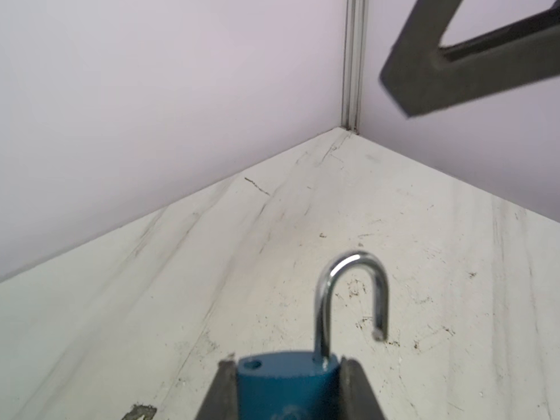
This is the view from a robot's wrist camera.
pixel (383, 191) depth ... 65.0cm
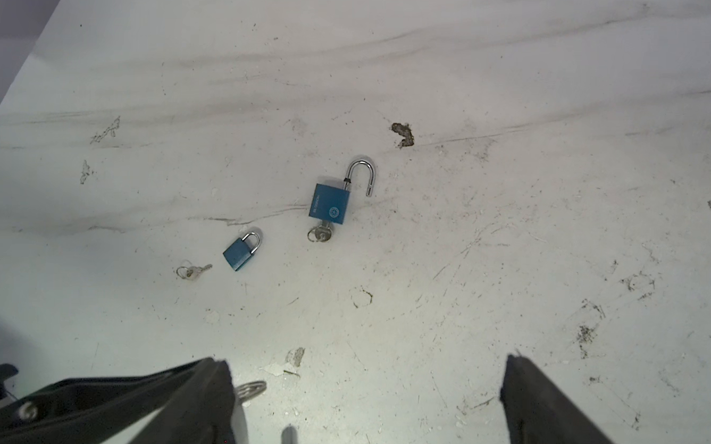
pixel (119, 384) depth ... 14.2cm
